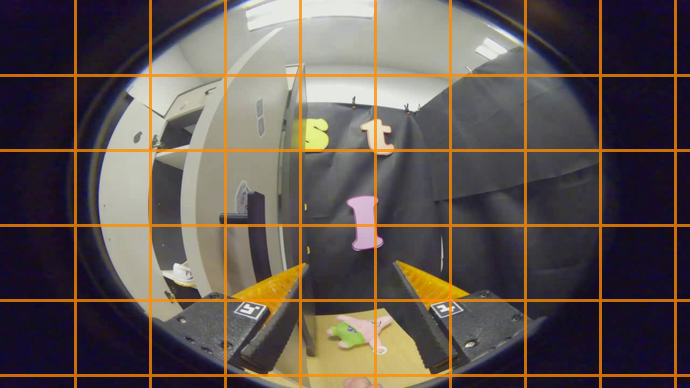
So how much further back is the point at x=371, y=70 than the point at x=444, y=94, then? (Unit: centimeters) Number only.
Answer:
32.7
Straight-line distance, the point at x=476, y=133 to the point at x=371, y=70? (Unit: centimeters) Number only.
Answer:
106.0
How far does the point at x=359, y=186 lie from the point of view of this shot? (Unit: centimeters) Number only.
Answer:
89.7
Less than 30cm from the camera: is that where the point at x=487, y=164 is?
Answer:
No.
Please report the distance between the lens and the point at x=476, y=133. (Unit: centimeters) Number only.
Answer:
60.8
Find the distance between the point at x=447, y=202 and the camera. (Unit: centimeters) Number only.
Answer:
84.9
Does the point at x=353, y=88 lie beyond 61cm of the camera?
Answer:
Yes.
